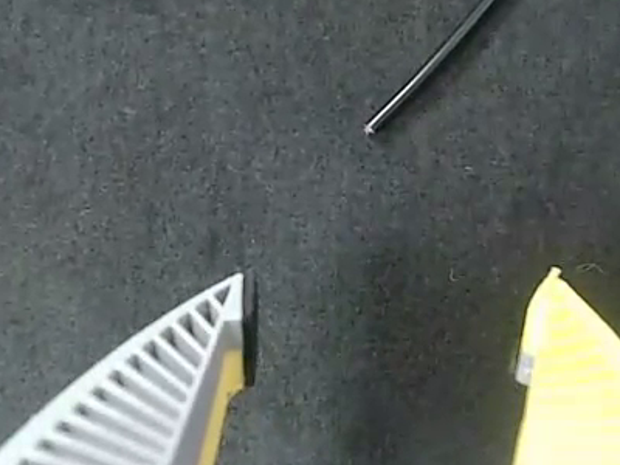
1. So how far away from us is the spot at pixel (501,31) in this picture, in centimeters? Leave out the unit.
16.9
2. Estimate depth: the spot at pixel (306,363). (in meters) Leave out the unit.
0.162
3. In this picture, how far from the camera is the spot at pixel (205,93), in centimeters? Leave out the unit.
17.2
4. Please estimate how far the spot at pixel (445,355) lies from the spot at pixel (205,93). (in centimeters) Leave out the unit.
8.4
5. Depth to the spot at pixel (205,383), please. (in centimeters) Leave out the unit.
10.3
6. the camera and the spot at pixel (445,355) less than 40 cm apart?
Yes.
